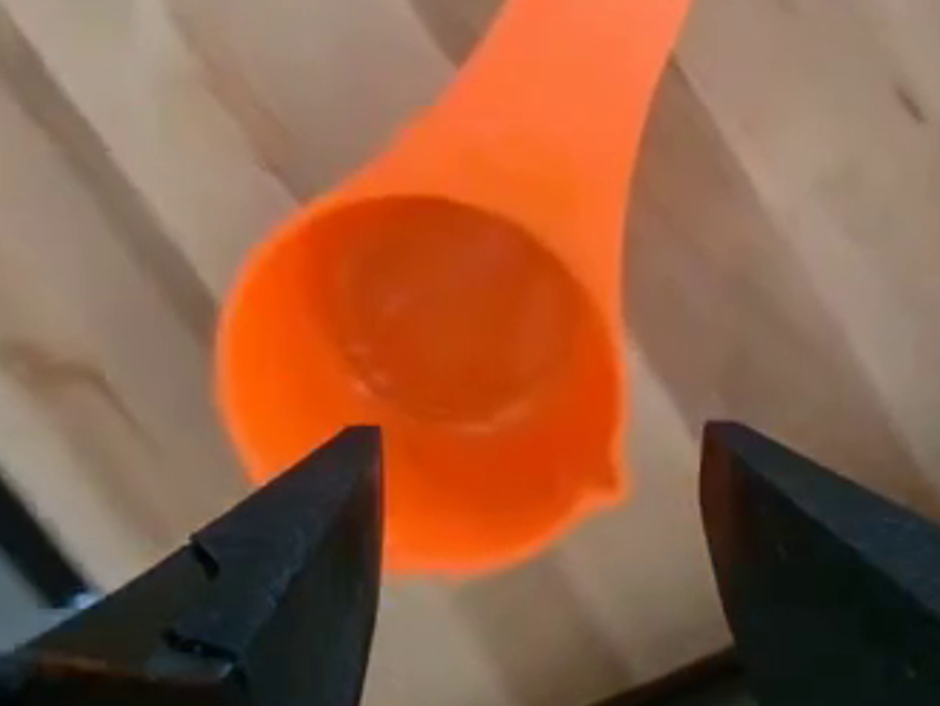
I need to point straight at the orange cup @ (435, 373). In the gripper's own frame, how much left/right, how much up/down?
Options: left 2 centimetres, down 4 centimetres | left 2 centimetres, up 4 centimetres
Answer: left 2 centimetres, down 4 centimetres
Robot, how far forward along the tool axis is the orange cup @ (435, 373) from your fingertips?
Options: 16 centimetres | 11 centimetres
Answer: 11 centimetres
